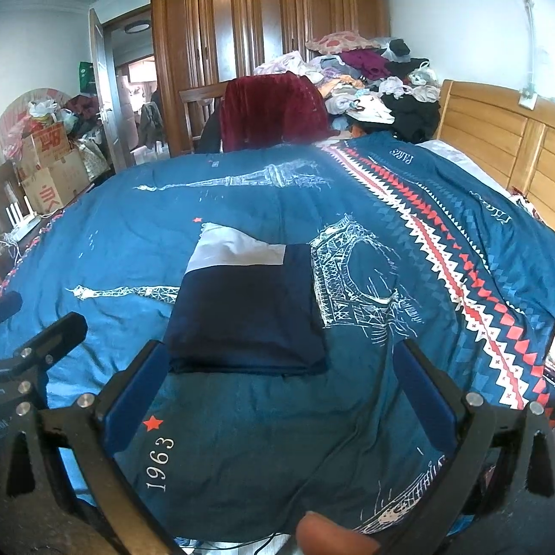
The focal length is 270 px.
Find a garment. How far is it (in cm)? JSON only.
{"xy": [246, 318], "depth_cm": 43.1}
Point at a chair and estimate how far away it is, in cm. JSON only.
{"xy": [205, 92], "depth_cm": 156.7}
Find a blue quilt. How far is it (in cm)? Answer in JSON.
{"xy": [240, 448], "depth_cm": 29.0}
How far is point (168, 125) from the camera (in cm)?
177.3
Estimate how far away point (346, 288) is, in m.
0.493
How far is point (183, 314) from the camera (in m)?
0.433
